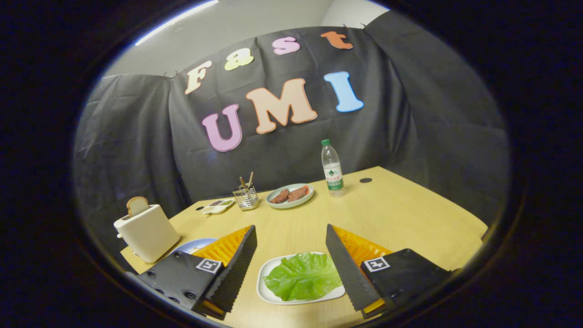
The range from the camera to the spot at (204, 189) is 947 millimetres.
The range from the camera to the spot at (278, 177) is 902 millimetres.
The range from the camera to the spot at (380, 126) is 743 millimetres.
